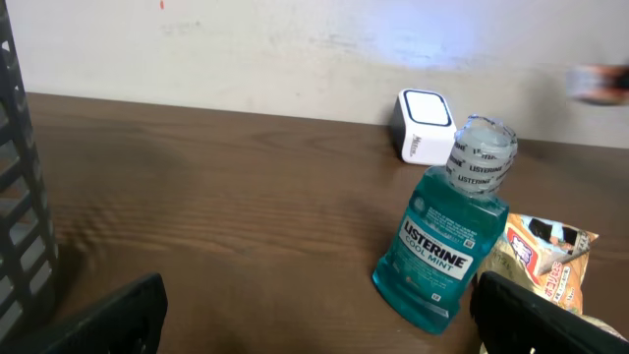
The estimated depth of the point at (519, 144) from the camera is 65 cm.
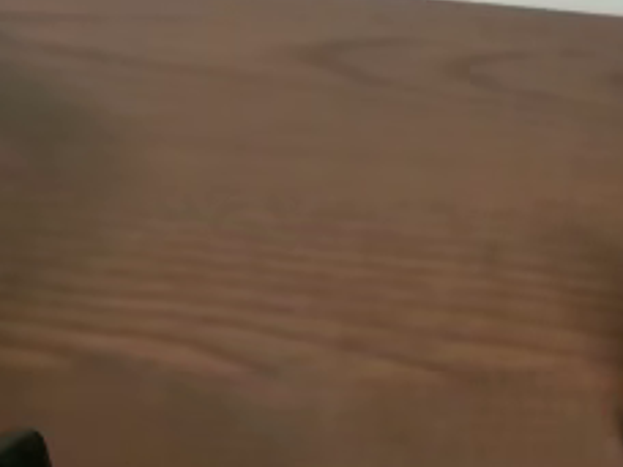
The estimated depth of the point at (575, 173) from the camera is 44 cm.
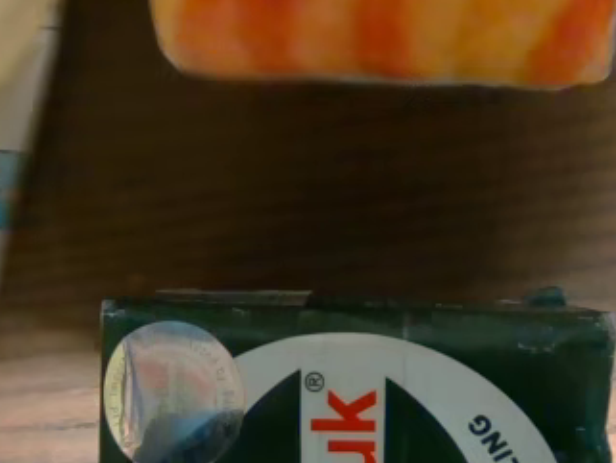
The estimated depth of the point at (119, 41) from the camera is 10 cm.
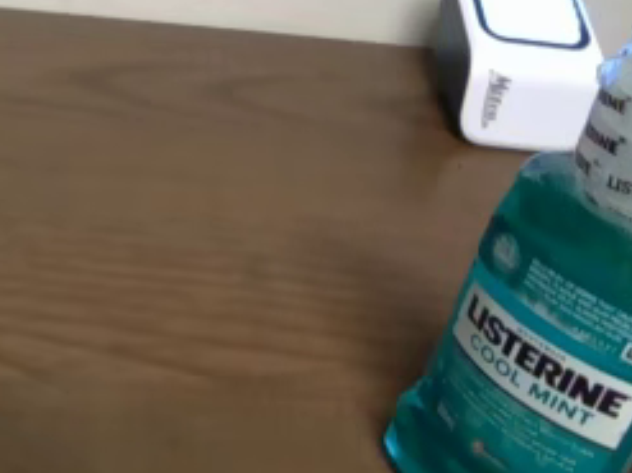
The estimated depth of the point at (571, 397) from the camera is 24 cm.
